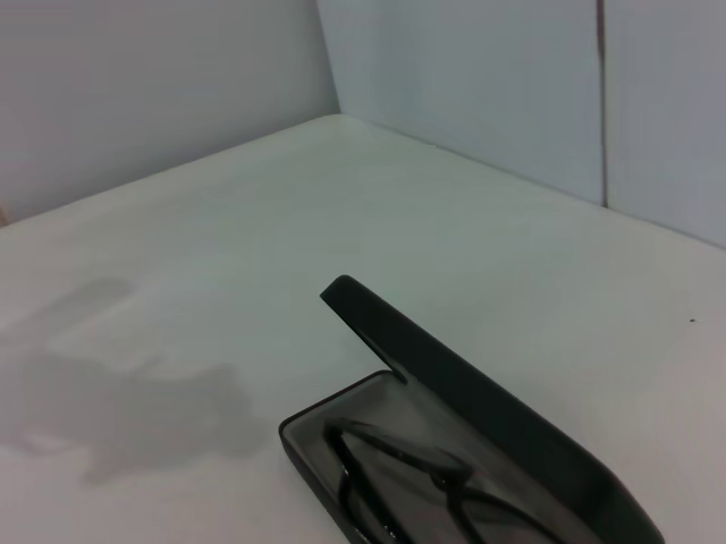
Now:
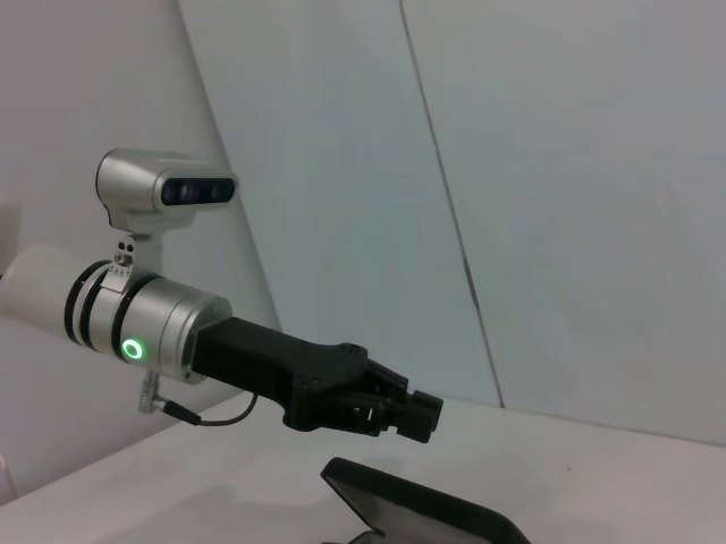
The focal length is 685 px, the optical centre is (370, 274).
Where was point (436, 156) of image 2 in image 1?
out of view
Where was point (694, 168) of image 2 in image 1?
out of view
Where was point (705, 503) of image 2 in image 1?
out of view
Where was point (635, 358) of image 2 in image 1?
out of view
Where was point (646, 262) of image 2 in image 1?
out of view
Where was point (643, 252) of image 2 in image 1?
out of view
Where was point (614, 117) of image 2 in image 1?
out of view
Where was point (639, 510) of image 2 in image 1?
out of view
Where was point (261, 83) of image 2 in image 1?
out of view
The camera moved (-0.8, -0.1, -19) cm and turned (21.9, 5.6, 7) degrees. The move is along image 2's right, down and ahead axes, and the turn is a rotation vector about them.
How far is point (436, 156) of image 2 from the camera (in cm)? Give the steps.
Match in image 1: out of view, so can't triangulate
Depth ≈ 67.5 cm
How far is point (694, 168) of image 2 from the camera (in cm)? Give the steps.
Match in image 1: out of view, so can't triangulate
Depth ≈ 49.9 cm
